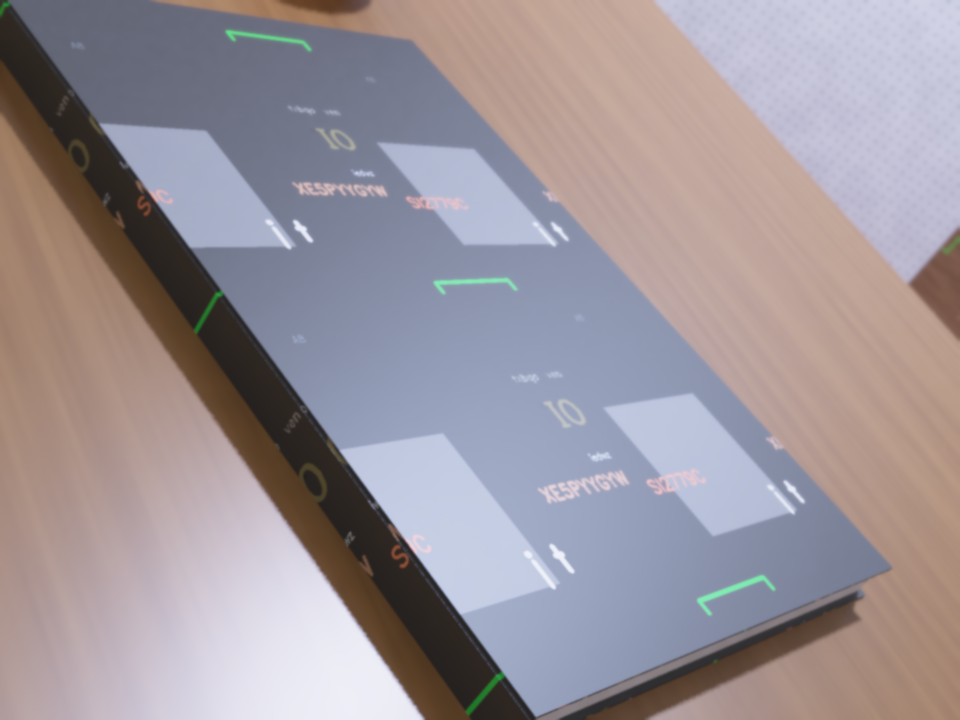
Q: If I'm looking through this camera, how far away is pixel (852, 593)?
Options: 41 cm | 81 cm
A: 41 cm
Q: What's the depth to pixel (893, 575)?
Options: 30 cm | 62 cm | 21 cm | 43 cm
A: 43 cm
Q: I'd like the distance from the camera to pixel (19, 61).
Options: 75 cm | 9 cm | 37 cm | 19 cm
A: 37 cm
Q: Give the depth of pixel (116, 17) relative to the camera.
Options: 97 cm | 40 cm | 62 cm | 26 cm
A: 40 cm
